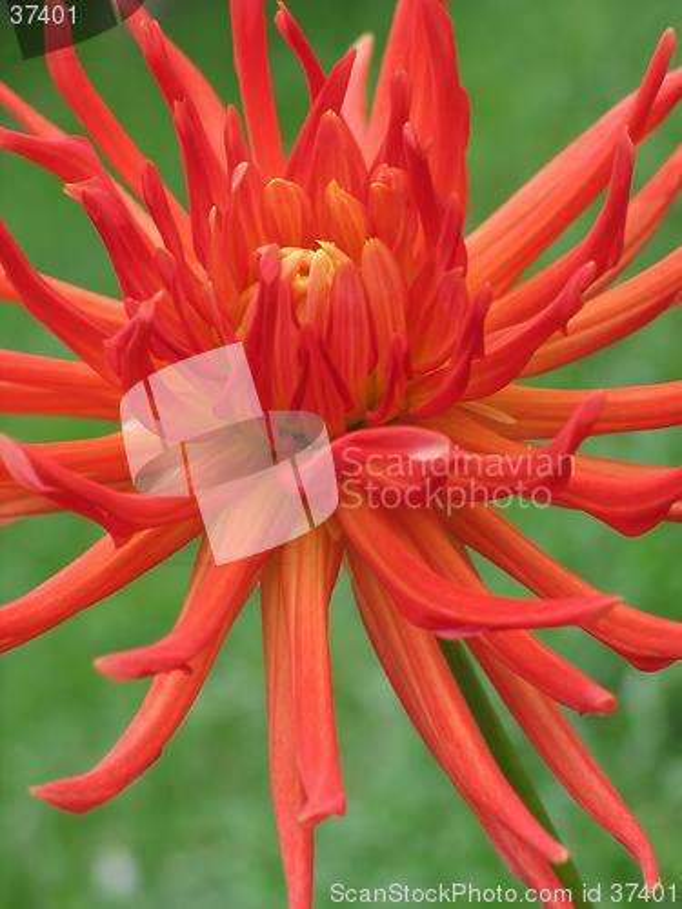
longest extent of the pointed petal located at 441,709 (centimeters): 6.8
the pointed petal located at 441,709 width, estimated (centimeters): 1.0
